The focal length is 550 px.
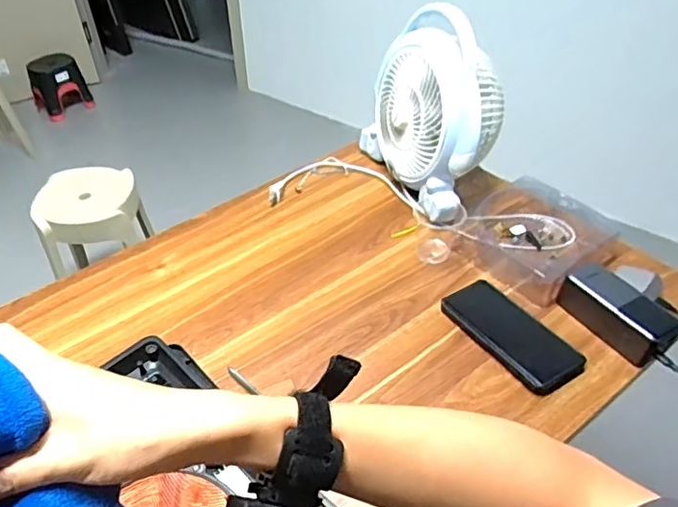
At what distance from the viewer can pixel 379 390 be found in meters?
0.628

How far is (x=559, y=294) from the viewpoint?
2.414 ft

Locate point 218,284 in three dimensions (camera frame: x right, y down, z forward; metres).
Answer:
(-0.169, 0.044, 0.751)

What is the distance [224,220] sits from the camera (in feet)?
2.835

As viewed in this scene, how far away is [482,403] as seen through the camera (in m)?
0.616

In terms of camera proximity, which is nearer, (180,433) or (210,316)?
(180,433)

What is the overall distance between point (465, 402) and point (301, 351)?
7.94 inches

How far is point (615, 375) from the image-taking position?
665 mm

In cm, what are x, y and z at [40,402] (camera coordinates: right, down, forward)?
(-16.1, 8.0, 27.5)

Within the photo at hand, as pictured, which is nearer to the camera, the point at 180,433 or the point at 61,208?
the point at 180,433

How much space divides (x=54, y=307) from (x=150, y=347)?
0.198m

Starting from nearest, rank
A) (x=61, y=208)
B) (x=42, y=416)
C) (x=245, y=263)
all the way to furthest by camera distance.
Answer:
(x=42, y=416), (x=245, y=263), (x=61, y=208)

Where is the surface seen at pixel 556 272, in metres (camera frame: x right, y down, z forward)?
(0.284, 0.027, 0.745)

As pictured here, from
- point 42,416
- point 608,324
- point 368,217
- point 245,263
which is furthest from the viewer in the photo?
point 368,217

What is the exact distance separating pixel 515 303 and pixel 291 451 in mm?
512

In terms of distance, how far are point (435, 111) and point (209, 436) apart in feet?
2.130

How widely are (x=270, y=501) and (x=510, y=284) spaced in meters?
0.543

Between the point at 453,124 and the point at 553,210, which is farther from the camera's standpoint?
the point at 553,210

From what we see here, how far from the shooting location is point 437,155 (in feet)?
2.734

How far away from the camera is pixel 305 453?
0.972 ft

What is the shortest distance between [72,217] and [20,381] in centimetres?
119.6

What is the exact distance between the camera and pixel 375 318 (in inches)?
28.08

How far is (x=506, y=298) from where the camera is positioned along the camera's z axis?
0.737m
